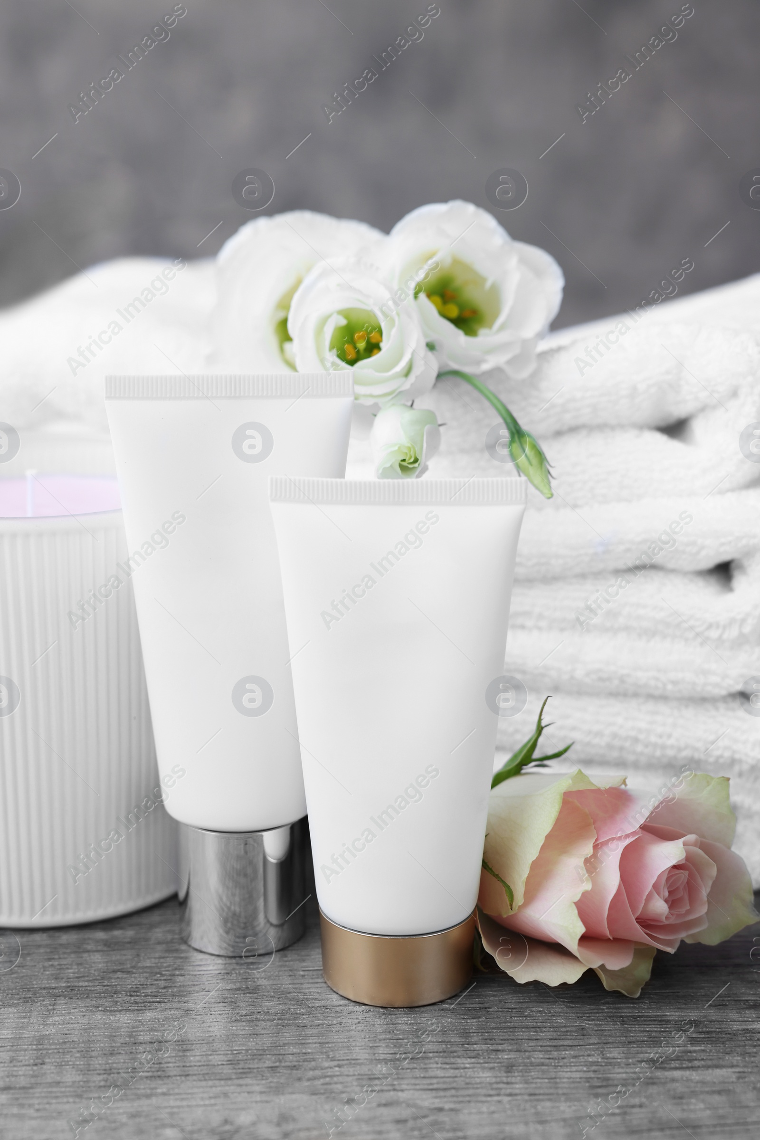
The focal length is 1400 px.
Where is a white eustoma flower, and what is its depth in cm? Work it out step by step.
Position in the image: (474, 286)
Edges: (406, 215), (533, 366)
Apparent size = √((533 - 406)² + (366 - 215)²) = 197 px
Physical size ≈ 5.3 cm
Distance from the camera = focal length × physical size / apparent size = 1400 × 5.3 / 197 = 37.7 cm
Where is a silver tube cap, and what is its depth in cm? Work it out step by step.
Position in the image: (243, 889)
Edges: (185, 941), (308, 830)
Apparent size = √((308 - 185)² + (941 - 830)²) = 166 px
Physical size ≈ 4.3 cm
Distance from the camera = focal length × physical size / apparent size = 1400 × 4.3 / 166 = 36.3 cm
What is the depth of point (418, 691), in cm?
31.7
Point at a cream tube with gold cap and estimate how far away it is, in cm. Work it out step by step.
Position in the image: (398, 715)
Edges: (398, 482), (398, 1002)
Apparent size = 1002 - 482 = 520 px
Physical size ≈ 11.9 cm
Distance from the camera = focal length × physical size / apparent size = 1400 × 11.9 / 520 = 32.0 cm
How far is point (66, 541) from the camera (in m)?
0.358
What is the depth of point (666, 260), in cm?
50.1
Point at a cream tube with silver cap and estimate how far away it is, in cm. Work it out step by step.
Position in the image: (224, 628)
Edges: (211, 378), (238, 952)
Apparent size = √((238 - 211)² + (952 - 378)²) = 575 px
Physical size ≈ 14.1 cm
Distance from the camera = focal length × physical size / apparent size = 1400 × 14.1 / 575 = 34.3 cm
